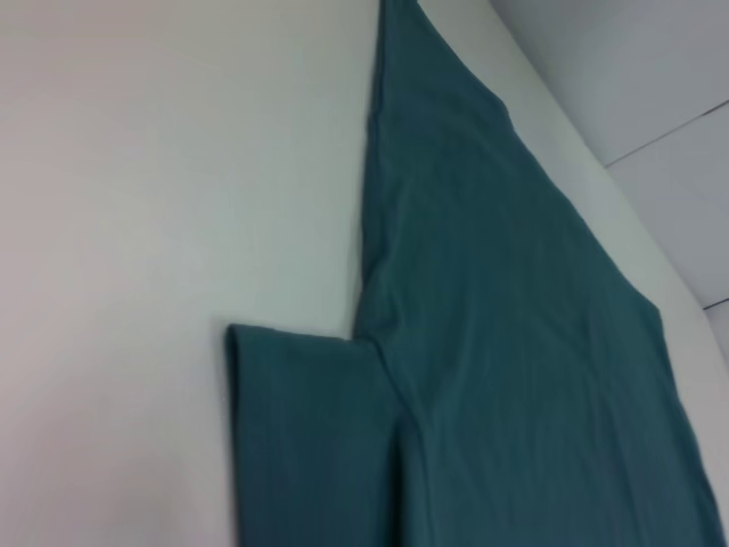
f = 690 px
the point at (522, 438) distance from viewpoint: 41 centimetres
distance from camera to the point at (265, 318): 27 centimetres
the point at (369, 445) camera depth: 29 centimetres
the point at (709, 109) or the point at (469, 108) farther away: the point at (709, 109)
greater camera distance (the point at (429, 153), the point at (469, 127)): the point at (469, 127)
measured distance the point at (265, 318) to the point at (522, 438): 20 centimetres
